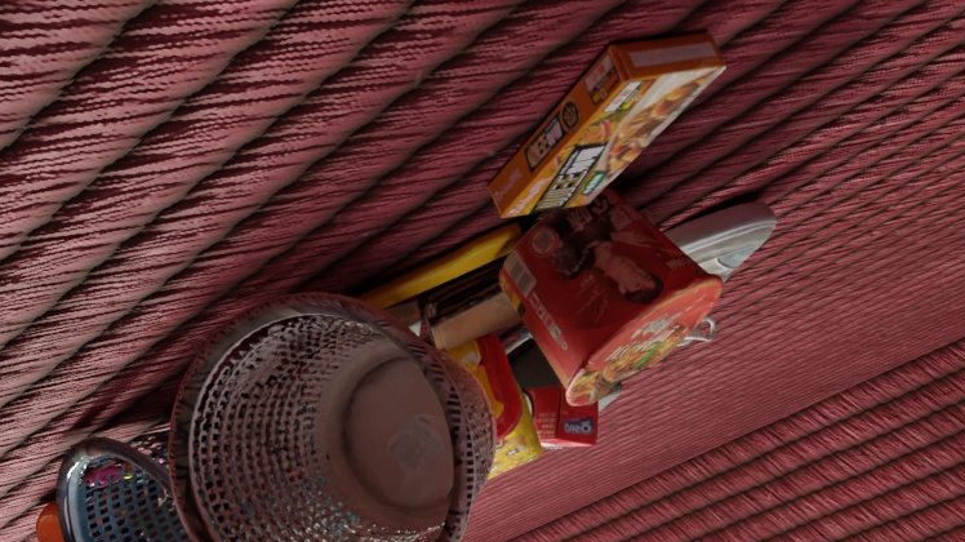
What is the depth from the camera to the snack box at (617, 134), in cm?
72.1
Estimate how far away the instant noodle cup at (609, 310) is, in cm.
86.4
